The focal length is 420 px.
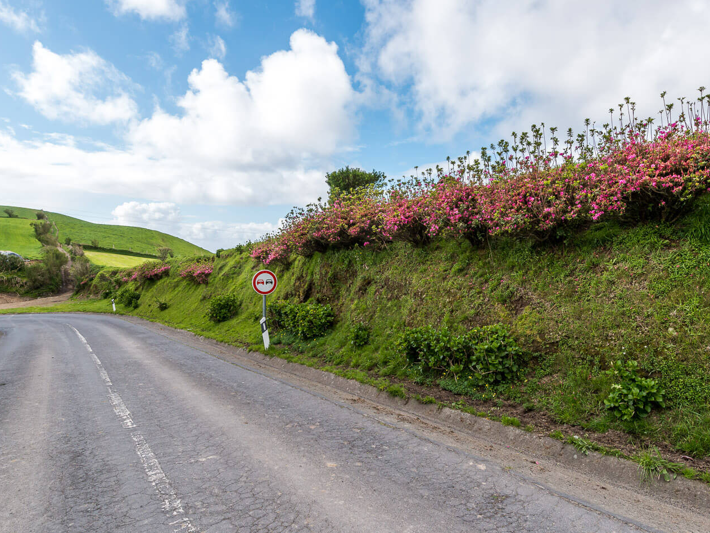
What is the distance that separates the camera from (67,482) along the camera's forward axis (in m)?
4.74

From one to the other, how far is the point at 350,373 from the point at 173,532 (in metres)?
5.79

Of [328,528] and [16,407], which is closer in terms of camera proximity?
[328,528]

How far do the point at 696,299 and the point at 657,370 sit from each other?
1174mm

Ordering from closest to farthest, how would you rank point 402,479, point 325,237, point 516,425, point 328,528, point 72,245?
point 328,528
point 402,479
point 516,425
point 325,237
point 72,245

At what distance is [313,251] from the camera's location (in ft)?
51.4

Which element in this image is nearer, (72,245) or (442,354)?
(442,354)

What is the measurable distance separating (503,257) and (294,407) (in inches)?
203

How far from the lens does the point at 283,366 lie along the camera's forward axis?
11.4m

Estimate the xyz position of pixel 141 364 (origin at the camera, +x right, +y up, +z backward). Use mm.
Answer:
(-5760, -2722, -11826)

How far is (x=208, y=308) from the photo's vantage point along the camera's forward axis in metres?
22.1

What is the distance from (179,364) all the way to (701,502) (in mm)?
11461

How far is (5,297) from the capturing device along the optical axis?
2109 inches

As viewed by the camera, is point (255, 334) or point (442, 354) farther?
point (255, 334)

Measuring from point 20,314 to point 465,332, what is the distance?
4319 cm

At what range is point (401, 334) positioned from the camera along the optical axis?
28.6 ft

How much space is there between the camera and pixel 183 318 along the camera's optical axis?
23895 mm

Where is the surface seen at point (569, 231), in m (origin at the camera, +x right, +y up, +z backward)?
(4.10, 0.66, -7.64)

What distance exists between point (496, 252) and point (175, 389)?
7376 mm

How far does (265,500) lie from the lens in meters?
4.15

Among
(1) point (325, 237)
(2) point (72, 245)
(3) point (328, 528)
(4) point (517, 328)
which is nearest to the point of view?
(3) point (328, 528)

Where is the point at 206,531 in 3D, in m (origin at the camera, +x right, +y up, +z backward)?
(-1.27, -2.31, -3.67)

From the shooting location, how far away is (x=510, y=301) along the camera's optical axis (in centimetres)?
780
